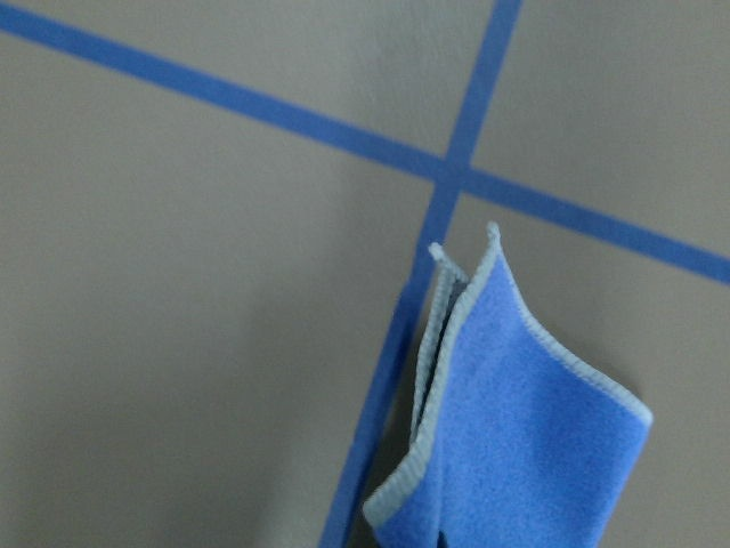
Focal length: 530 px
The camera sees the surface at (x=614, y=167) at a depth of 21 centimeters.
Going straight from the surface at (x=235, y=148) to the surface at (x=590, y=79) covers 14 centimeters.
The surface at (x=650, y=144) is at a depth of 21 centimeters.
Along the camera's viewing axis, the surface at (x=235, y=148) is 20 centimeters out.
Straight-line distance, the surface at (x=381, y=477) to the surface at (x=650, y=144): 17 centimeters.
